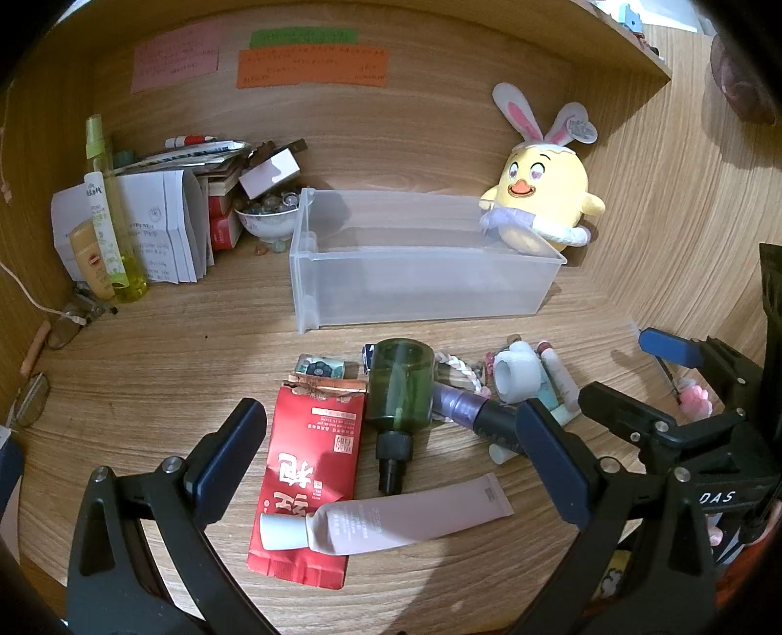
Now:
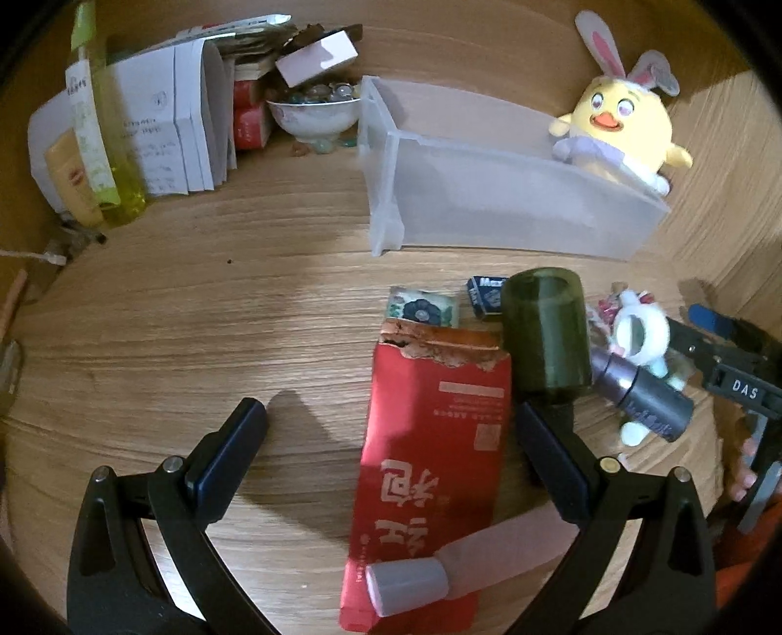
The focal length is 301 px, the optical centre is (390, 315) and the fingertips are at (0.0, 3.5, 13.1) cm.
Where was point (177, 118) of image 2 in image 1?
[169, 229]
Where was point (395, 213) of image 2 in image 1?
[310, 305]
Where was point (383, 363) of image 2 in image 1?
[282, 397]
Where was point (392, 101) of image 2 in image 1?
[317, 215]
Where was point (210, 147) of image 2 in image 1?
[193, 252]
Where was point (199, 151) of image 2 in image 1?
[185, 254]
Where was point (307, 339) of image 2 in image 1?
[250, 388]
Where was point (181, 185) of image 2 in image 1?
[173, 277]
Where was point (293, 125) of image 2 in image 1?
[254, 230]
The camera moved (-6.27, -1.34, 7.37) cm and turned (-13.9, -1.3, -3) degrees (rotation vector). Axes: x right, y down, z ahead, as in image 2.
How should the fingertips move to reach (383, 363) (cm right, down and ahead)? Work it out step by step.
Match in image 1: (282, 397)
Lens distortion: too large to triangulate
Depth ≈ 11.0 cm
Right of the camera = (x - centre x) * depth / focal length = (383 - 390) * 11.0 / 301 = -0.3 cm
Down from the camera = (y - centre y) * depth / focal length = (363 - 315) * 11.0 / 301 = 1.8 cm
Offset = (right, down, depth) - fingertips = (-0.3, 1.8, 11.0) - (0.0, 3.5, 13.1) = (-0.3, -1.7, -2.1) cm
Between the fingers? no
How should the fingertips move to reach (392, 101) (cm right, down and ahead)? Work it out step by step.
Match in image 1: (317, 215)
Lens distortion: too large to triangulate
Depth ≈ 22.7 cm
Right of the camera ≈ 0.1 cm
Down from the camera ≈ -19.9 cm
Offset = (right, down, depth) - fingertips = (0.1, -19.9, 22.7) - (0.0, 3.5, 13.1) = (0.1, -23.4, 9.6) cm
Between the fingers? no
